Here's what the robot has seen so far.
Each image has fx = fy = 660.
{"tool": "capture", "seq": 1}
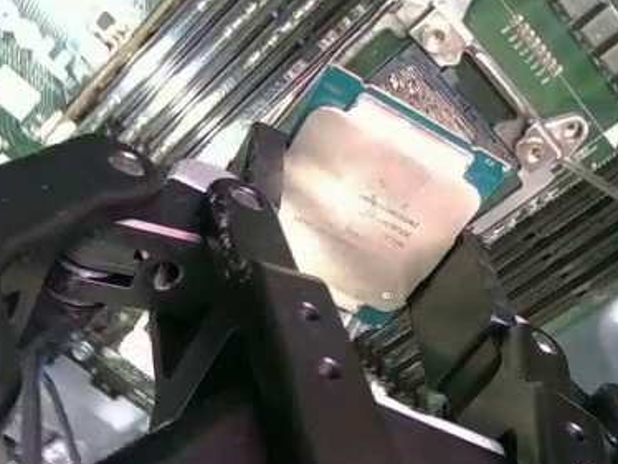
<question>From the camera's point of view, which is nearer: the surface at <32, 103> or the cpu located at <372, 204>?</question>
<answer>cpu located at <372, 204></answer>
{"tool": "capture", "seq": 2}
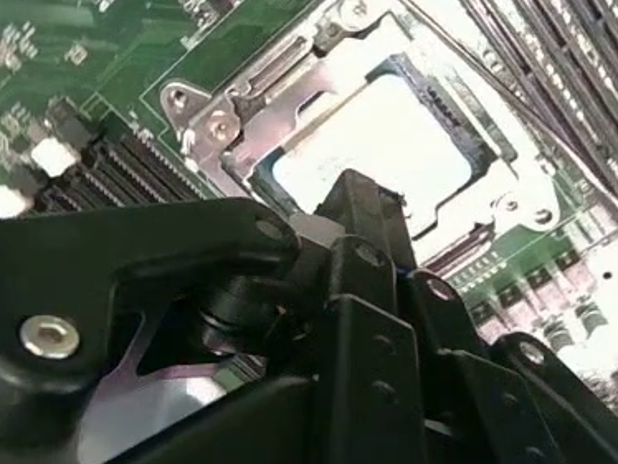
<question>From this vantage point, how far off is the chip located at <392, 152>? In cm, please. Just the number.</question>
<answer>17.7</answer>
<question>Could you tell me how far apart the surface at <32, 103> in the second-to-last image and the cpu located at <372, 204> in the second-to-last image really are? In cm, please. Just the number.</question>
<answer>11.9</answer>
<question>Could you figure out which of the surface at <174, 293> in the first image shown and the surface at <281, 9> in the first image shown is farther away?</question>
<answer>surface at <281, 9> in the first image shown</answer>
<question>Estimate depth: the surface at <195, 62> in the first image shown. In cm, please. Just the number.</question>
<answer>18.9</answer>
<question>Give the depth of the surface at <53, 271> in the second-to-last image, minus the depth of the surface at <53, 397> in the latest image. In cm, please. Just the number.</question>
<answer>3.2</answer>
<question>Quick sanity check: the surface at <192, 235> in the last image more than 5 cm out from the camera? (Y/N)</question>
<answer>Y</answer>
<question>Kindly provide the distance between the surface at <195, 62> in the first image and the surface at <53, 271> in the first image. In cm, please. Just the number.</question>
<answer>10.6</answer>
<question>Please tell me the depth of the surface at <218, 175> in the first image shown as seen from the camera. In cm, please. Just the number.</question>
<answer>12.7</answer>
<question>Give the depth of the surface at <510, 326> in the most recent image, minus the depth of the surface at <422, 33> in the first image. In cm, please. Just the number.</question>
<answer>3.0</answer>
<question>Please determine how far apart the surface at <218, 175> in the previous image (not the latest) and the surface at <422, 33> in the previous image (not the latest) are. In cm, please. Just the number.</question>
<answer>8.3</answer>
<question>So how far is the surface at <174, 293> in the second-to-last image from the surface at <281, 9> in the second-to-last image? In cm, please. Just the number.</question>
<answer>10.4</answer>
